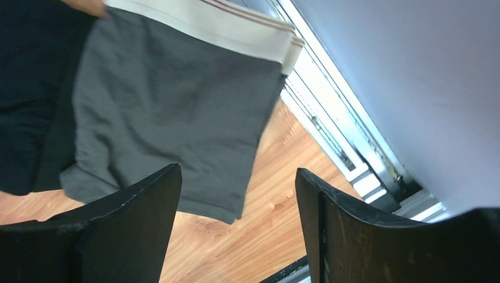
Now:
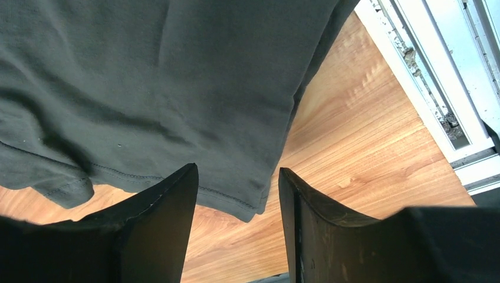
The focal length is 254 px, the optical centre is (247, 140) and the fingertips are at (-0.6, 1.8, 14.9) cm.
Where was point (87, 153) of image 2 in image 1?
[128, 178]
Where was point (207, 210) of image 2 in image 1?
[201, 224]
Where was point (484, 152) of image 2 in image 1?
[366, 173]
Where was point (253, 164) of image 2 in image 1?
[235, 182]
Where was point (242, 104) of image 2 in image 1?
[229, 143]
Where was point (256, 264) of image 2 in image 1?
[235, 276]
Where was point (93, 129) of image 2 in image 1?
[139, 161]
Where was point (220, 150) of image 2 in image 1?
[214, 174]
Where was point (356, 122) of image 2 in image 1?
[290, 154]
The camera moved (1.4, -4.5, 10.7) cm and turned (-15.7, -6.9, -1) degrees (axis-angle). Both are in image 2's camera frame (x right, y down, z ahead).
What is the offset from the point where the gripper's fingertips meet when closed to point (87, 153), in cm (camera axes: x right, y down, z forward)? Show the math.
Same point in image 1: (128, 178)
Lens distortion: small
Without the rotation = (128, 178) rotated by (15.7, 6.9, 1) degrees = (164, 106)
Shift in x = 164 - 87 = 77 px
Pixels from centre = 164 - 247 = -83 px
Depth = (focal length * move right - pixels from centre * move ahead) / shift = (254 * 1.4 - (-83) * 10.7) / 77 = (355.6 - (-888.1)) / 77 = 1243.7 / 77 = 16.2 cm
Right of the camera ≈ -10.4 cm
Down from the camera ≈ 0.9 cm
From the fingertips = (right, down, depth) - fingertips = (-10.4, 0.9, 16.2) - (-0.6, 1.8, 14.9) = (-9.8, -0.9, 1.3) cm
Between the fingers? no
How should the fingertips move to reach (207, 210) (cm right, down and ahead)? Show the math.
Same point in image 1: (201, 224)
Lens distortion: small
Without the rotation = (201, 224) rotated by (15.7, 6.9, 1) degrees = (233, 150)
Shift in y = 150 - 210 = -60 px
Pixels from centre = 150 - 140 = 10 px
Depth = (focal length * move down - pixels from centre * move ahead) / shift = (254 * (-4.5) - 10 * 10.7) / (-60) = (-1143 - 107) / (-60) = -1250 / (-60) = 20.8 cm
Right of the camera = (x - centre x) * depth / focal length = (207 - 247) * 20.8 / 254 = -3.3 cm
Down from the camera = (y - centre y) * depth / focal length = (210 - 140) * 20.8 / 254 = 5.7 cm
From the fingertips = (right, down, depth) - fingertips = (-3.3, 5.7, 20.8) - (-0.6, 1.8, 14.9) = (-2.7, 3.9, 5.9) cm
Between the fingers? no
